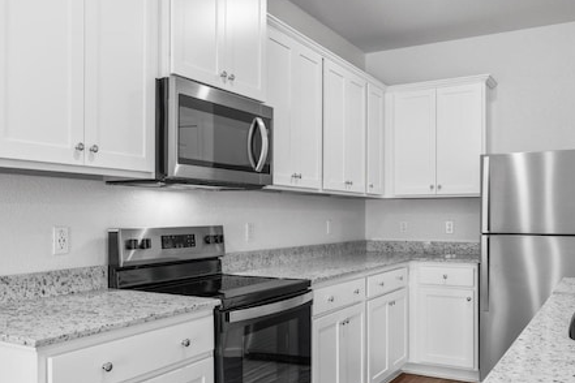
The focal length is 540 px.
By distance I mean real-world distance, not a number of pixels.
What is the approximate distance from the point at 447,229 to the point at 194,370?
122 inches

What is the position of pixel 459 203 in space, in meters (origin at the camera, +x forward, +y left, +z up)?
(4.45, -1.43, -0.10)

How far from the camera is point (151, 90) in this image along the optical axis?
2.15m

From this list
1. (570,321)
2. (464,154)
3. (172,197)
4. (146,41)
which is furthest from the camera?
(464,154)

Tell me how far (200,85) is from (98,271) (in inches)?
34.5

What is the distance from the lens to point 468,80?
4125 mm

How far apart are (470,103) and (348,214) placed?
1.31 metres

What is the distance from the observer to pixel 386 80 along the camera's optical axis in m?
4.87

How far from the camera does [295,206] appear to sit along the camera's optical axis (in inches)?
148

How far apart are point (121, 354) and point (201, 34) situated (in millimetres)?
1355

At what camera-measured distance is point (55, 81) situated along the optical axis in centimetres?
179

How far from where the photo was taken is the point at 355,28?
14.1ft

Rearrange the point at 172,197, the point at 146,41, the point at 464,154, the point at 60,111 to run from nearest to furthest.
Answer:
the point at 60,111, the point at 146,41, the point at 172,197, the point at 464,154

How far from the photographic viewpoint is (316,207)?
404 cm

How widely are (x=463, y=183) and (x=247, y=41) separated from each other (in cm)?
225

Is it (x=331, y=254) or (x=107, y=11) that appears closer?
(x=107, y=11)

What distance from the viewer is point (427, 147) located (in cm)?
429

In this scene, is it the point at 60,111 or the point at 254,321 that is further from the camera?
the point at 254,321

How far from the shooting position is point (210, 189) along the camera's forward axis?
2737 millimetres

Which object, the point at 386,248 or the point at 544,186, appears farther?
the point at 386,248

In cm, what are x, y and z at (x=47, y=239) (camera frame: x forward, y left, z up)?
(210, 91, -18)

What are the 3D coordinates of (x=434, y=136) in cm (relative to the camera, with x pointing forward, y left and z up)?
(426, -116, 43)

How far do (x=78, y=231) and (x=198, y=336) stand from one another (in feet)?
2.27
